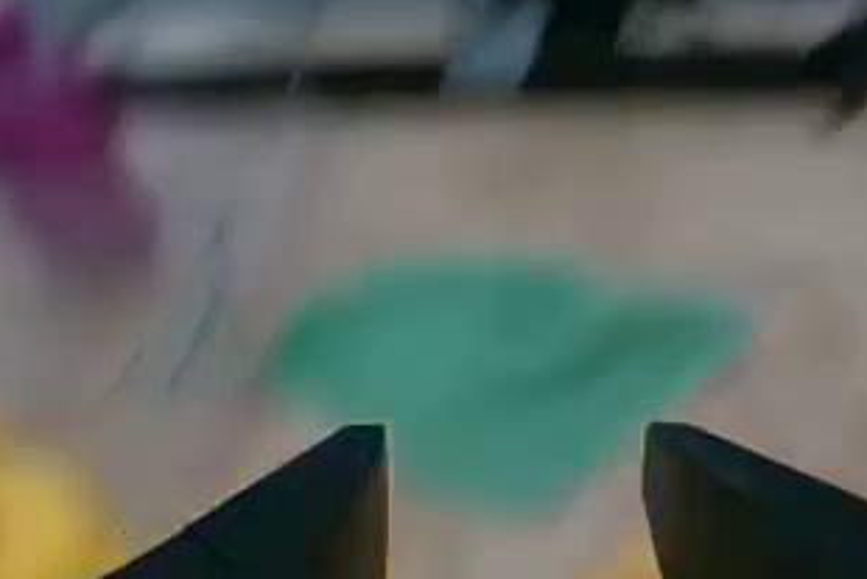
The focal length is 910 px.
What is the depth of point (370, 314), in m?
0.479
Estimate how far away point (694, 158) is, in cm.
55.7
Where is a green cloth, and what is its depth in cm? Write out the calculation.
Pixel: (516, 365)
Opposite edges: (281, 337), (656, 415)
Apparent size = sqrt((656 - 281)^2 + (415 - 337)^2) = 383 px
Real size: about 19.2 cm
Distance from the camera = focal length * real size / apparent size = 910 * 19.2 / 383 = 45.6 cm
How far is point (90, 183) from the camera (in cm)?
48.8
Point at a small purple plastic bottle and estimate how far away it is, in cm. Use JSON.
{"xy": [37, 104], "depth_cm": 46.4}
